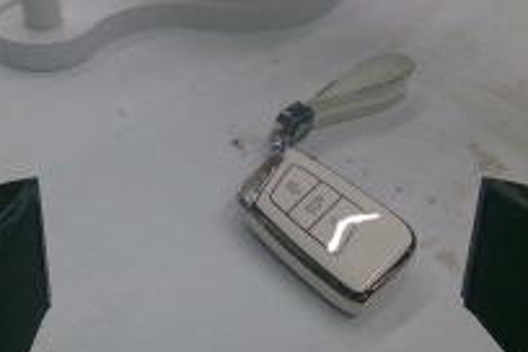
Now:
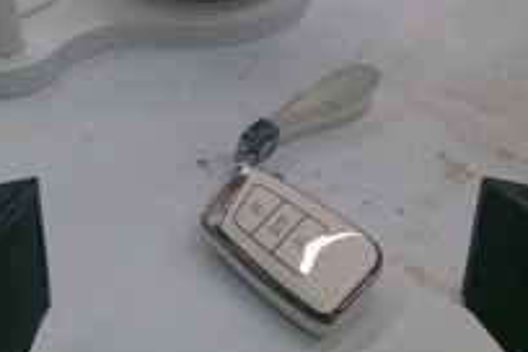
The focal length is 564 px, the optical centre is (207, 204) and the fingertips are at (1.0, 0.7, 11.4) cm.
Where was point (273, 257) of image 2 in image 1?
[309, 236]
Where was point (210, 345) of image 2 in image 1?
[244, 318]
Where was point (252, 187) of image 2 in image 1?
[289, 167]
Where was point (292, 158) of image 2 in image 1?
[326, 142]
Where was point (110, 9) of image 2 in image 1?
out of view
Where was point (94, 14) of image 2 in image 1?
out of view
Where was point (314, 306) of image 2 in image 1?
[348, 285]
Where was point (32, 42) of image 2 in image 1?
[70, 18]
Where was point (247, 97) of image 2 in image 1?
[282, 80]
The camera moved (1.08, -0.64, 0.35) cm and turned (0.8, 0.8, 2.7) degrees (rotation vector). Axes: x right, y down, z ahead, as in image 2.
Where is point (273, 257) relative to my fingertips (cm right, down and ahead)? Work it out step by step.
In image 1: (309, 236)
Lens distortion: small
With the camera's turn undone = (309, 236) rotated by (-0.8, -0.8, -2.7) degrees = (303, 239)
Disparity in x = 303 − 273 = 30 px
Pixels from centre = 303 − 207 = 96 px
Depth = (focal length × move right − pixels from centre × move ahead) / disparity = (564 × 1.08 − 96 × 0.35) / 30 = (609.12 − 33.6) / 30 = 575.52 / 30 = 19.2 cm
Right of the camera = (x − centre x) × depth / focal length = (273 − 207) × 19.2 / 564 = 2.2 cm
Down from the camera = (y − centre y) × depth / focal length = (257 − 204) × 19.2 / 564 = 1.8 cm
Offset = (right, down, depth) − fingertips = (2.2, 1.8, 19.2) − (1.0, 0.7, 11.4) = (1.2, 1.1, 7.8) cm
If I closed now, would that point be between the fingertips? no
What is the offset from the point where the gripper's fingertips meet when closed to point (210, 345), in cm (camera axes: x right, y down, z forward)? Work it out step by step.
In image 1: (244, 318)
Lens distortion: small
With the camera's turn undone = (244, 318) rotated by (-0.8, -0.8, -2.7) degrees = (242, 324)
Disparity in x = 242 − 210 = 32 px
Pixels from centre = 242 − 207 = 35 px
Depth = (focal length × move right − pixels from centre × move ahead) / disparity = (564 × 1.08 − 35 × 0.35) / 32 = (609.12 − 12.25) / 32 = 596.87 / 32 = 18.7 cm
Right of the camera = (x − centre x) × depth / focal length = (210 − 207) × 18.7 / 564 = 0.1 cm
Down from the camera = (y − centre y) × depth / focal length = (345 − 204) × 18.7 / 564 = 4.7 cm
Offset = (right, down, depth) − fingertips = (0.1, 4.7, 18.7) − (1.0, 0.7, 11.4) = (-0.9, 4.0, 7.3) cm
If I closed now, would that point be between the fingertips? no
